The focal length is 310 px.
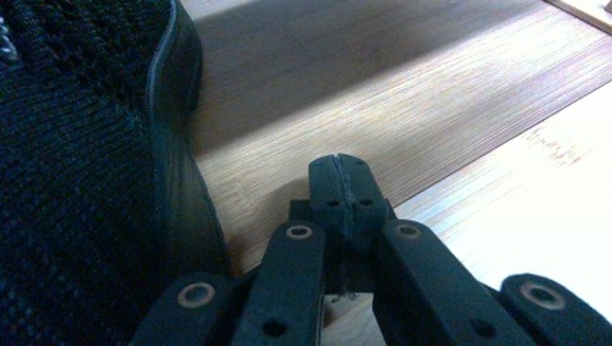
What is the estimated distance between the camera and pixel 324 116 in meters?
0.139

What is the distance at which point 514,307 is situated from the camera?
0.176 feet

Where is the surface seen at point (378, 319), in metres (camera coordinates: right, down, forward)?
(0.017, 0.035, 0.074)

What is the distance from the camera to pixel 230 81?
0.154m

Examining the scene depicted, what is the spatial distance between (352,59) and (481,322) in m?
0.137

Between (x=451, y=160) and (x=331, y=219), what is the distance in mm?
71

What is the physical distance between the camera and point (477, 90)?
14.4cm

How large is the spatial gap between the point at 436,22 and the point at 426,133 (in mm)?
81

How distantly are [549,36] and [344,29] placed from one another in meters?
0.106

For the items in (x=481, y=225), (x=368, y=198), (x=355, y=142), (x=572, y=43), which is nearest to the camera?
(x=368, y=198)

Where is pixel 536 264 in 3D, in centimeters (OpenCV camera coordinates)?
(7.6, 3.0, 10.3)

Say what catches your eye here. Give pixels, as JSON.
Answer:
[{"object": "black knit shoe", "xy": [80, 180]}]

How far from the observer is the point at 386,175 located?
12.1cm

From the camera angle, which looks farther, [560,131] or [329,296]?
[560,131]

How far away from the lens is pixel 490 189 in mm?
113

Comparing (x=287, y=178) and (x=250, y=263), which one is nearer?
(x=250, y=263)

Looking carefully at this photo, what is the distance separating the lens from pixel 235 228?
0.367 ft

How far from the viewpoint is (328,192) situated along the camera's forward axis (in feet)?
0.270
